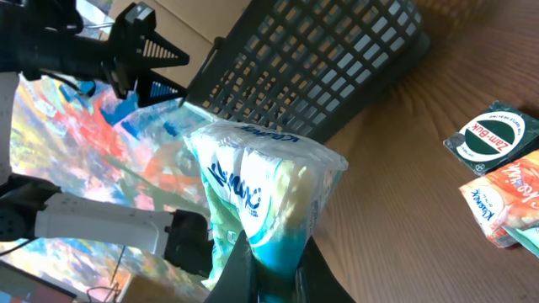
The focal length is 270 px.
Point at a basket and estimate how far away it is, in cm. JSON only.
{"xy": [312, 55], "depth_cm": 43.8}
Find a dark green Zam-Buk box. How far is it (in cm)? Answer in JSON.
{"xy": [494, 139], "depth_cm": 24.7}
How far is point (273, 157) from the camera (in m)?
0.072
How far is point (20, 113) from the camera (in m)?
1.013
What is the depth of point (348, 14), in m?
0.400
